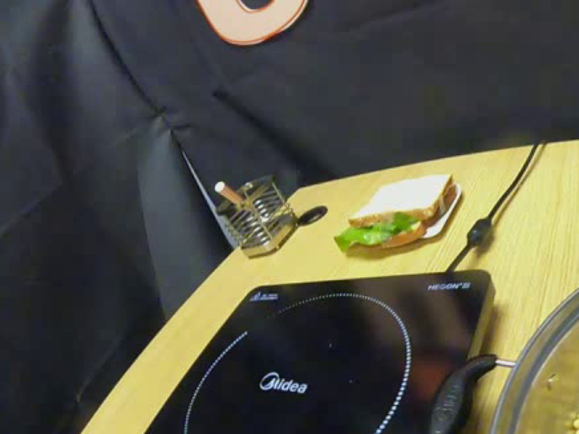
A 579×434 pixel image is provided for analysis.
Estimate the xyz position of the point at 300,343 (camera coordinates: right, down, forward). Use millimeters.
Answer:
(6, 113, 328)

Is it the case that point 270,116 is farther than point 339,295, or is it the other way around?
point 270,116

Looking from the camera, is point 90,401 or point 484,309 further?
point 90,401

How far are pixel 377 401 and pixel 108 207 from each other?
0.77 metres

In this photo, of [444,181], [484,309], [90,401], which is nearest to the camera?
[484,309]

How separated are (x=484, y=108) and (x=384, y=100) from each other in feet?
0.60

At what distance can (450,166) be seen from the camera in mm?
656

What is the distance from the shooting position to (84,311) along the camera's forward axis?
0.78 meters

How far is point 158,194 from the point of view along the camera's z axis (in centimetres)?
94.5

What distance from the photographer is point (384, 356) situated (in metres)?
0.27

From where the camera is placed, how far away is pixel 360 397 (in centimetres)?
24.4

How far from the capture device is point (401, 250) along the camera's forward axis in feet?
1.59

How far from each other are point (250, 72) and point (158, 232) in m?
0.43

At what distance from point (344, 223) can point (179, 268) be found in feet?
1.60

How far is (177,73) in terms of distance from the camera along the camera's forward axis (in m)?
0.90

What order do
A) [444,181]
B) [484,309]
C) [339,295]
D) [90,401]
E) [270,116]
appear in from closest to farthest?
[484,309] → [339,295] → [444,181] → [90,401] → [270,116]

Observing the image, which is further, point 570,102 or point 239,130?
point 239,130

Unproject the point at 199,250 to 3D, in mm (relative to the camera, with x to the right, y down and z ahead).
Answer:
(-212, 79, 986)

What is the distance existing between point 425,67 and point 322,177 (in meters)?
0.38

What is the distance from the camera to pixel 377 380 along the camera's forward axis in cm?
25.0

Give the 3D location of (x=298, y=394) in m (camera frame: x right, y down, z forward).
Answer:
(0.000, 0.139, 0.276)

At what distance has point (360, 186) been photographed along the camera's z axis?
2.487ft

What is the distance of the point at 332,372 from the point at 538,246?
0.25m
